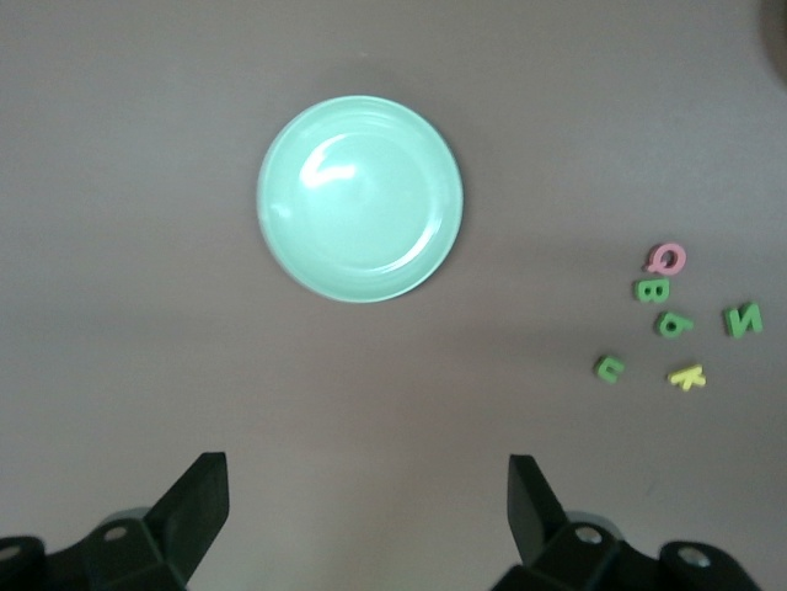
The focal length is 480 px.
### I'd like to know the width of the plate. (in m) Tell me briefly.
Looks like 0.202 metres.

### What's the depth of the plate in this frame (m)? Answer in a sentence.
It's roughly 0.488 metres from the lens.

